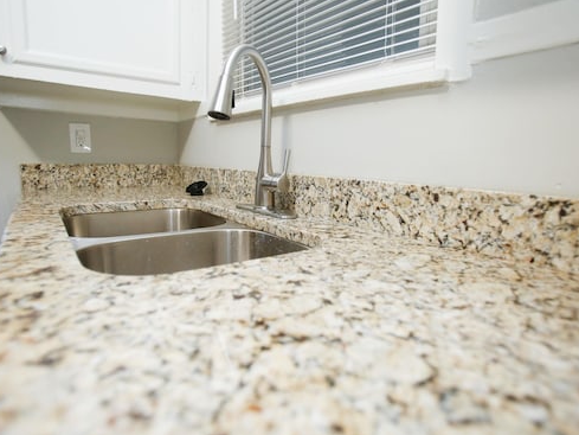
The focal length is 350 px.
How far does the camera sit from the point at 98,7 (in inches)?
49.3

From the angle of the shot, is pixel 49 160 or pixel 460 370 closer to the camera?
pixel 460 370

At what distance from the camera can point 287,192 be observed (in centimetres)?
101

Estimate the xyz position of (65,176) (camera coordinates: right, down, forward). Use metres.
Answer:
(-0.96, -0.18, 1.54)

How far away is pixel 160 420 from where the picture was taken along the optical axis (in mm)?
207

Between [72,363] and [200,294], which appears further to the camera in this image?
[200,294]

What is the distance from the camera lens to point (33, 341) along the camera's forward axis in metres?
0.29

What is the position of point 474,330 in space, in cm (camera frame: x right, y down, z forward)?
(17, 11, 32)

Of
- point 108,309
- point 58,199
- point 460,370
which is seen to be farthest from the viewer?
point 58,199

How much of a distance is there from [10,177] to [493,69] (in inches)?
68.1

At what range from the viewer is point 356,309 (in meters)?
0.36

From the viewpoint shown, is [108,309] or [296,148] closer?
[108,309]

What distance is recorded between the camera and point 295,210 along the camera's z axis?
3.28 ft

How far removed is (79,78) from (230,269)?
1.14 meters

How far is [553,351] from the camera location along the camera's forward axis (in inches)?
11.1

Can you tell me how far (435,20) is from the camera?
708 mm

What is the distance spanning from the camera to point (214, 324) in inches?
12.9

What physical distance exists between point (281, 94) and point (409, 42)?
45 cm

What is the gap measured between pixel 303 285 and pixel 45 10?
1330 millimetres

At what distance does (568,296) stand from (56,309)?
0.56 m

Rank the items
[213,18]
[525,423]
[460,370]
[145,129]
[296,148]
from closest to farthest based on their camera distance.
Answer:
1. [525,423]
2. [460,370]
3. [296,148]
4. [213,18]
5. [145,129]

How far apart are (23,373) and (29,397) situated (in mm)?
31

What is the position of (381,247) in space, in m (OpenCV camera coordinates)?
(0.17, 0.05, 0.62)
